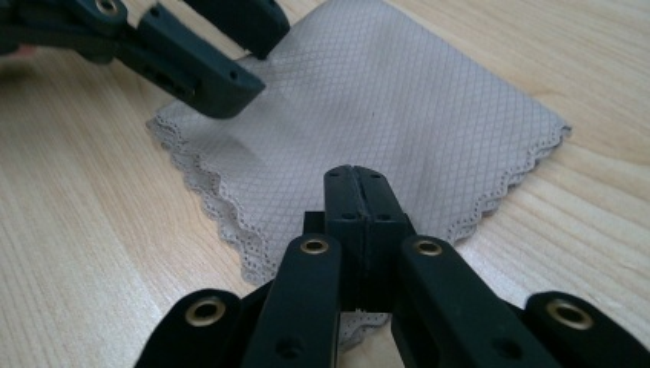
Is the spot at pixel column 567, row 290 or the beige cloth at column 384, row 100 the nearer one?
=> spot at pixel column 567, row 290
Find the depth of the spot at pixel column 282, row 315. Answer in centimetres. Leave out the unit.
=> 5.1
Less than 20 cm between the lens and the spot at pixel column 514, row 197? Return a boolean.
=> true
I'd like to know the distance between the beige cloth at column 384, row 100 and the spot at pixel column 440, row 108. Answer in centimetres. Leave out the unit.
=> 2.4
